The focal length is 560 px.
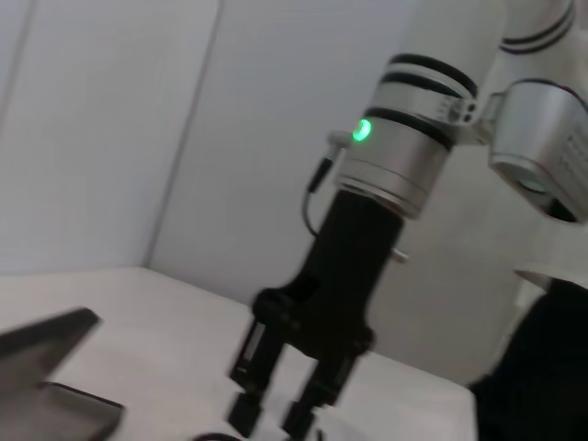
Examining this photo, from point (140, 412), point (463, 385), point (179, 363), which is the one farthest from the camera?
point (463, 385)

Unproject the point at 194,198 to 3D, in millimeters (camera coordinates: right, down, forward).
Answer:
(-164, -43, 978)

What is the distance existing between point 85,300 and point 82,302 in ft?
0.042

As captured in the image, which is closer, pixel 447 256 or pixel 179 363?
pixel 179 363

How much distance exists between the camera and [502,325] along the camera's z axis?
0.863 meters

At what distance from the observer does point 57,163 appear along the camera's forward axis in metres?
0.721

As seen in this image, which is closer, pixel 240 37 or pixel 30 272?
pixel 30 272

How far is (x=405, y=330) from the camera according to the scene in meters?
0.892

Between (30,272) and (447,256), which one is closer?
(30,272)

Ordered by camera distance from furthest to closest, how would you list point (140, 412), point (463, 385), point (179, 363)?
point (463, 385), point (179, 363), point (140, 412)

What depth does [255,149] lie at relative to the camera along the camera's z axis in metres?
0.954

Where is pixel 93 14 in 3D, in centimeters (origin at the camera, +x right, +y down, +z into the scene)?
(-24.3, -26.1, 70.4)

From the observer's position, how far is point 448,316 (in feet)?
2.880

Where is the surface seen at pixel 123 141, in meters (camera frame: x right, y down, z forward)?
(-0.244, -0.121, 0.834)

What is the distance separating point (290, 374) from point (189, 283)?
0.371m

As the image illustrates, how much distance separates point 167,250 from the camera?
3.240 feet

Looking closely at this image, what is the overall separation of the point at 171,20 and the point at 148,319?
0.456 metres

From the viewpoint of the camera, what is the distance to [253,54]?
962 mm

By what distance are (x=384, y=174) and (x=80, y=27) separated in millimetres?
508

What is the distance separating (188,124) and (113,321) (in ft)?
1.406

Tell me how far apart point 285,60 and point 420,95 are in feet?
2.073

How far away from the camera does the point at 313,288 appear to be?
13.68 inches

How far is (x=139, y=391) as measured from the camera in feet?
1.621
